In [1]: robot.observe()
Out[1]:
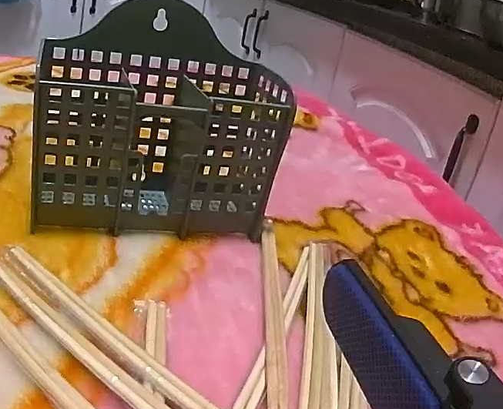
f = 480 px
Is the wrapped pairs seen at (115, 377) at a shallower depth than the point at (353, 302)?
No
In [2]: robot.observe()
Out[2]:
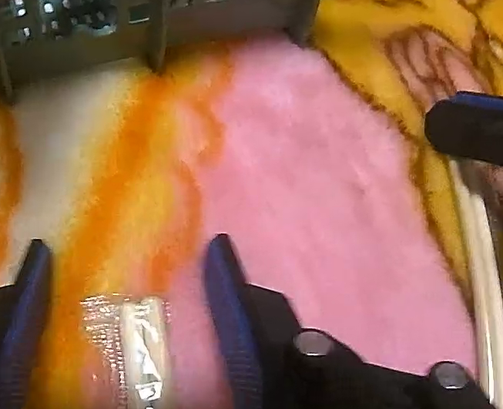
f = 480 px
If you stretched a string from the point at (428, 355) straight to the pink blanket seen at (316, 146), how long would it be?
7.4 cm
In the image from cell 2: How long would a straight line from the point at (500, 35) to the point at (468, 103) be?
10.6 cm
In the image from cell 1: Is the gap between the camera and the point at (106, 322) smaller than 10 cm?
No
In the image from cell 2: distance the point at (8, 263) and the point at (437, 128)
14.4 cm
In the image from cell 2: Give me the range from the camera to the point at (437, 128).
15.9 cm
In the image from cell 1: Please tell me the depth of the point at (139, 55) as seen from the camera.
34.1 cm
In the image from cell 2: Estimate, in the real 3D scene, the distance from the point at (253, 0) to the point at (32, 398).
13.6 cm
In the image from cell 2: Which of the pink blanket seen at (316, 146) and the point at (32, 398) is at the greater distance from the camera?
The pink blanket seen at (316, 146)
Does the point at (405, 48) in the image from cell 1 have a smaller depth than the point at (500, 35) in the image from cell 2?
No
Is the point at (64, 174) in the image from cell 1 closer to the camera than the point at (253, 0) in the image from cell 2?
No
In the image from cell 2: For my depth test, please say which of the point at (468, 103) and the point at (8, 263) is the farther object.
The point at (468, 103)
